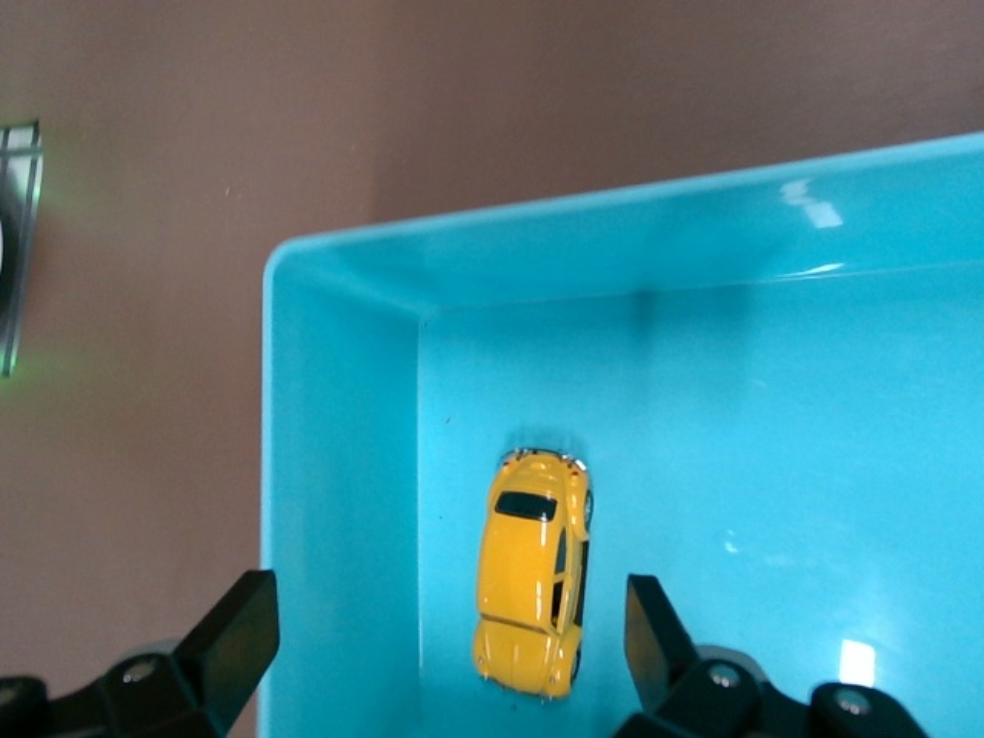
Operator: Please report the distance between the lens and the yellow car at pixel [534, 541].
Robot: roughly 0.247 meters
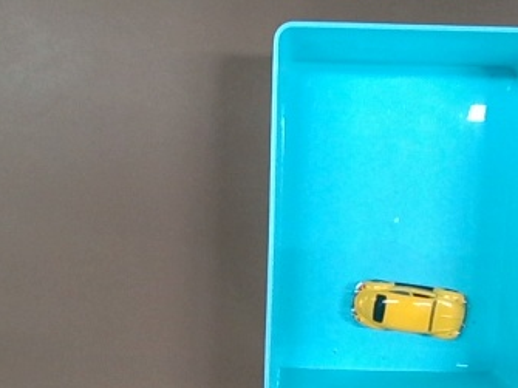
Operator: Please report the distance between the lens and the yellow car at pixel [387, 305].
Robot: roughly 0.554 meters
